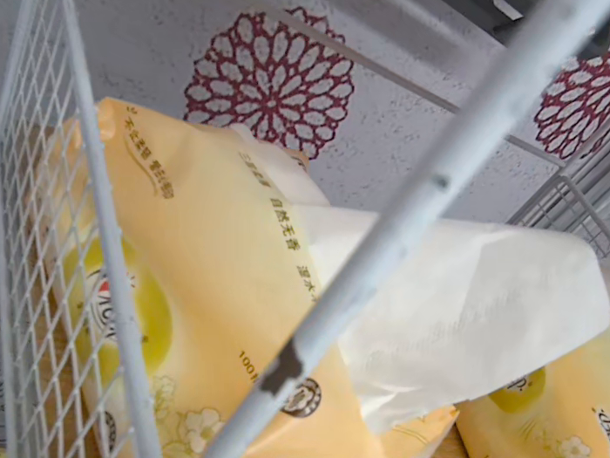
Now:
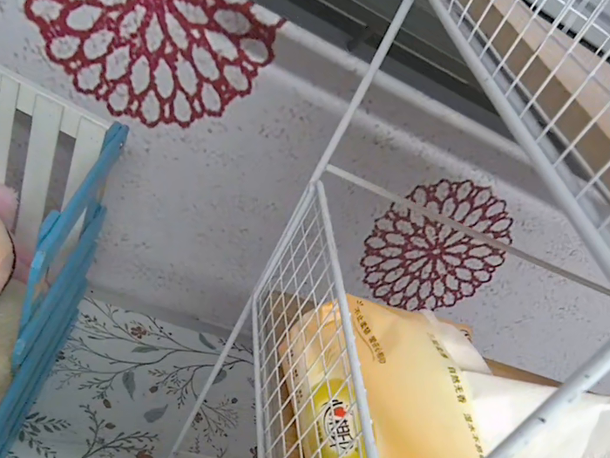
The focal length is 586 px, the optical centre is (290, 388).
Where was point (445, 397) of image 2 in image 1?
[268, 243]
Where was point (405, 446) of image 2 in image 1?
[211, 321]
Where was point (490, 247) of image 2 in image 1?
[331, 97]
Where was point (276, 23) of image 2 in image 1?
out of view
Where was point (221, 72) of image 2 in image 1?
out of view
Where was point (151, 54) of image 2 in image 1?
out of view
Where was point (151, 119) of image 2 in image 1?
out of view
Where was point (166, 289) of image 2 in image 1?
out of view
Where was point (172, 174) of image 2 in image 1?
out of view
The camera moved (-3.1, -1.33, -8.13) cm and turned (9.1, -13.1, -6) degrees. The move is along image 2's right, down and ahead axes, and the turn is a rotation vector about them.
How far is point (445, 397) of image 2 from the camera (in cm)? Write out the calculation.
Same point in image 1: (268, 243)
Lens distortion: small, but non-square pixels can throw off triangulation
Estimated depth: about 24.1 cm
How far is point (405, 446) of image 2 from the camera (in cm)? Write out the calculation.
Same point in image 1: (211, 321)
Lens distortion: small
With the camera's turn undone = (211, 321) rotated by (-9.1, 13.1, 6) degrees = (348, 414)
Shift in x = 348 - 405 = -57 px
Pixels from centre = 348 - 290 = 58 px
Depth = (focal length * move right - pixels from centre * move ahead) / shift = (586 * (-3.1) - 58 * (-8.13)) / (-57) = (-1816.6 - (-471.54)) / (-57) = -1345.06 / (-57) = 23.6 cm
